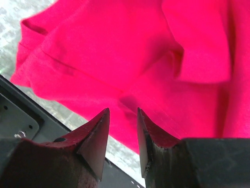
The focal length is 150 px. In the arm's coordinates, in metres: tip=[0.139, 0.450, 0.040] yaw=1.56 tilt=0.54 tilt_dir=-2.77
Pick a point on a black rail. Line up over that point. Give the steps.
Black rail: pixel (15, 113)
Going straight down, the gripper lands at: (126, 106)
Offset right in the image ≈ -0.152 m
Offset up in the image ≈ -0.028 m
Image right, in the arm's axes = (cos(yaw), sin(yaw)) = (cos(1.56), sin(1.56)) = (0.011, 1.000)
Image up, in the arm's axes = (-sin(yaw), cos(yaw)) = (-1.000, 0.011)
Move = offset right × image right + offset up × image up = -0.152 × (0.011, 1.000) + (-0.028) × (-1.000, 0.011) = (0.026, -0.152) m
Target = tip + move = (0.139, 0.450) + (0.026, -0.152) = (0.165, 0.298) m
Length of the move = √(0.026² + (-0.152)²) = 0.154 m
Already lined up (within 0.02 m)? 0.154 ≥ 0.02, so no
